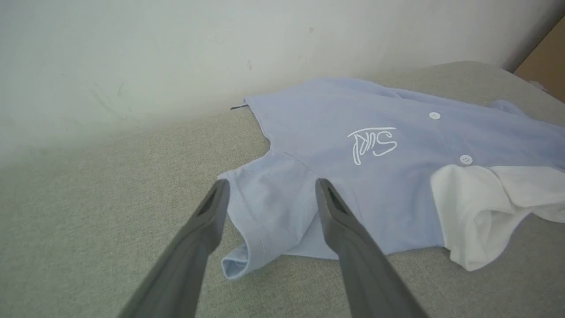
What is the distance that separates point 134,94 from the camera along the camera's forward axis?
37.5 cm

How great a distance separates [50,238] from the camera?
0.611 feet

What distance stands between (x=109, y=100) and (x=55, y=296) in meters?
0.316

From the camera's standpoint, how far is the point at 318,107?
288 mm

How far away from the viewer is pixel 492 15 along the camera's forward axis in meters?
0.571

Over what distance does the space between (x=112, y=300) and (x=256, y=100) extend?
11.01 inches

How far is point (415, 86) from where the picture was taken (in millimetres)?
396

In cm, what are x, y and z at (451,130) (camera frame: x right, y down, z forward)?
(20.3, -2.8, 25.3)

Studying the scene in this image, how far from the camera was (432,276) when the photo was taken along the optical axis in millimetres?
171

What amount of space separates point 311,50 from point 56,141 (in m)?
0.512

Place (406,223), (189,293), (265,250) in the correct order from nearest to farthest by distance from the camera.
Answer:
1. (189,293)
2. (265,250)
3. (406,223)

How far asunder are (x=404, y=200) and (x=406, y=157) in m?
0.055

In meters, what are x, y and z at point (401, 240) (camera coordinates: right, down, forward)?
(0.103, 0.074, 0.184)

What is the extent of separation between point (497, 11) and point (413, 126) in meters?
0.661

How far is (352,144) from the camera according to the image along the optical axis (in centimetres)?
25.1

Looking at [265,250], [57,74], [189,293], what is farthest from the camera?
[57,74]

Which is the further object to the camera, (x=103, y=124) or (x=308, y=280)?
(x=103, y=124)

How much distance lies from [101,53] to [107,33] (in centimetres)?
3.3

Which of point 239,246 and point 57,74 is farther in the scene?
point 57,74

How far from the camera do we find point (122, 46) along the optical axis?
315 millimetres

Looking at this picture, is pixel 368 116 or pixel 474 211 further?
pixel 368 116

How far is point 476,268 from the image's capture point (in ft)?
0.577

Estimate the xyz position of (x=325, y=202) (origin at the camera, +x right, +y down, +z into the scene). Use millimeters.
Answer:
(18, 20, 90)
